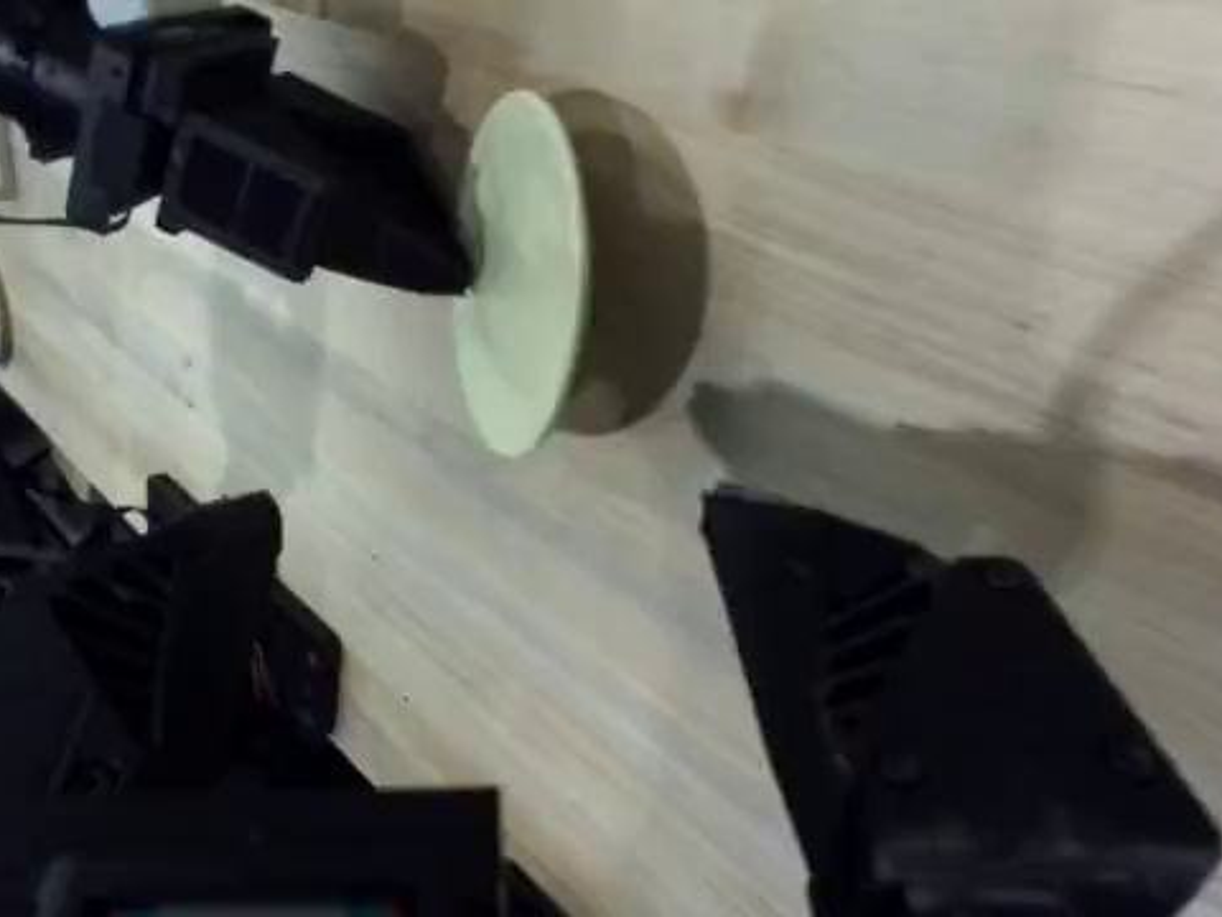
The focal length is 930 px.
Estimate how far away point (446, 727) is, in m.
0.429
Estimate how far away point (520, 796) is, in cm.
39.9
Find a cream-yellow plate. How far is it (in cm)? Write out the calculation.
Position in the image: (520, 309)
Opposite edges: (513, 455), (535, 94)
Size in the image = sqrt((535 - 513)**2 + (455 - 94)**2) = 362 px
Actual size ~ 11.1 cm
Depth = focal length * actual size / size in the image = 930 * 11.1 / 362 = 28.5 cm
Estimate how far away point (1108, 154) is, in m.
0.198
